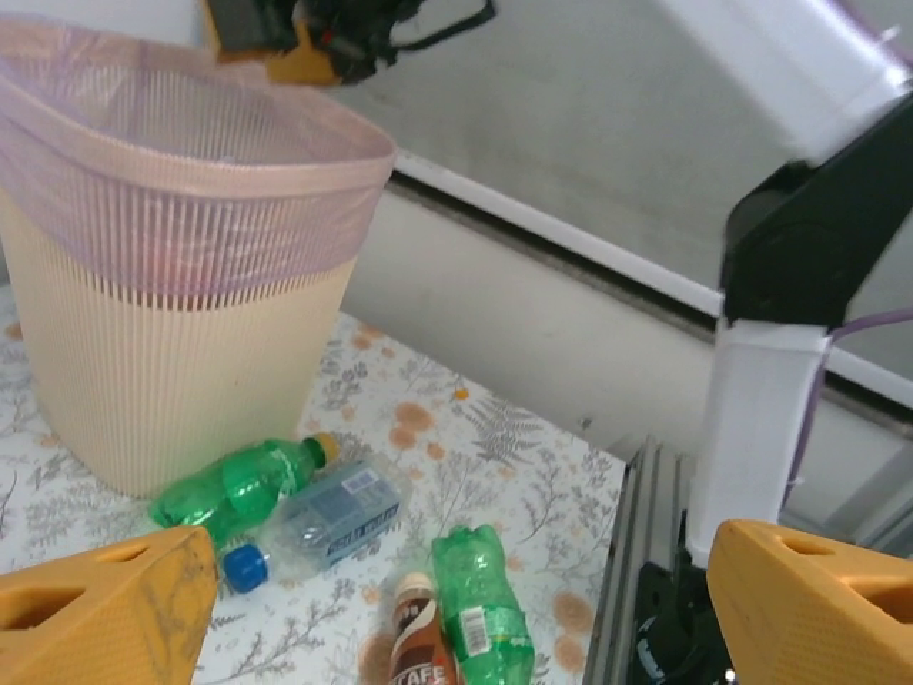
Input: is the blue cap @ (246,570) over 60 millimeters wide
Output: No
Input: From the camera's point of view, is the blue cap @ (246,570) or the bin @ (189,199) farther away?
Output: The blue cap, it's more distant.
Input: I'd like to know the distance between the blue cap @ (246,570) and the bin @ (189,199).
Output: Around 0.260 meters, point to point.
